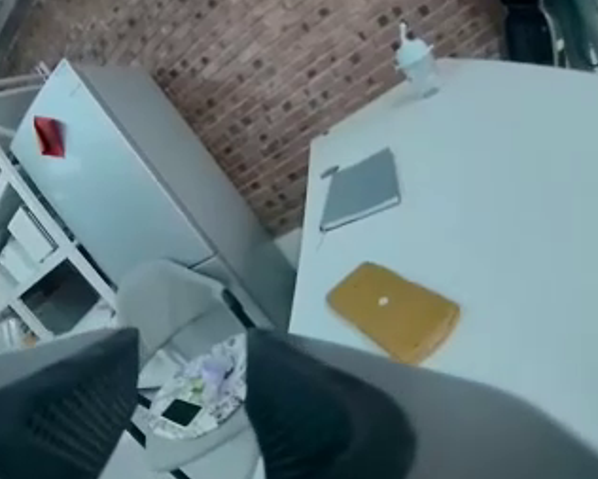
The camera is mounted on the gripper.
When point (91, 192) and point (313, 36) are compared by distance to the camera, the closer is point (91, 192).
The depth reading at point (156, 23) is 101 cm.
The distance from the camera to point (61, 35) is 96 cm.
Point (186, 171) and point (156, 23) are 81 cm apart.
